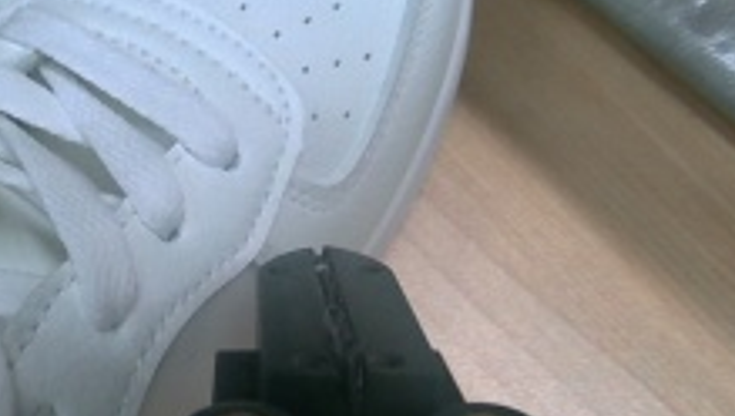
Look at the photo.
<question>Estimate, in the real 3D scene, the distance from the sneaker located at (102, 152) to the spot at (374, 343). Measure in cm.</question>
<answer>4.9</answer>
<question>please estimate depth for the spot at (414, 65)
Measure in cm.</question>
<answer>14.1</answer>
